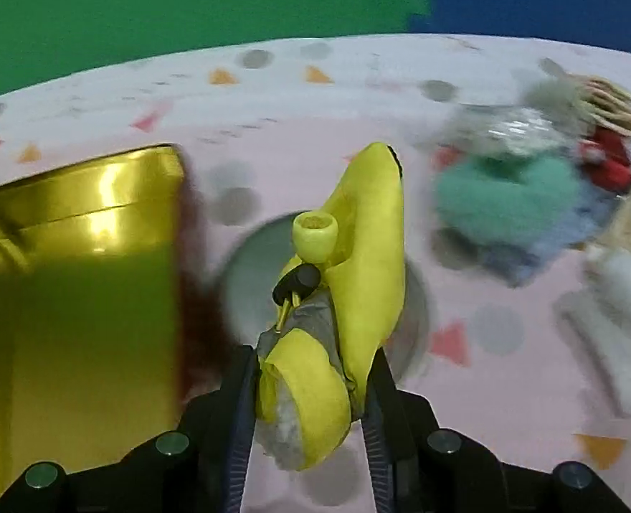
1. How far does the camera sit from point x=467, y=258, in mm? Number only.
256
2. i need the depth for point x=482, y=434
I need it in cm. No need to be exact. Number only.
20
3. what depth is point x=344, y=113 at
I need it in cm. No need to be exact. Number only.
34
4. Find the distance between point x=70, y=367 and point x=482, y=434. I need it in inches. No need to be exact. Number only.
9
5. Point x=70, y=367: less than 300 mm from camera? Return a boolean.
True
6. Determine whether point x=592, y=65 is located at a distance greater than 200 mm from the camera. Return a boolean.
True
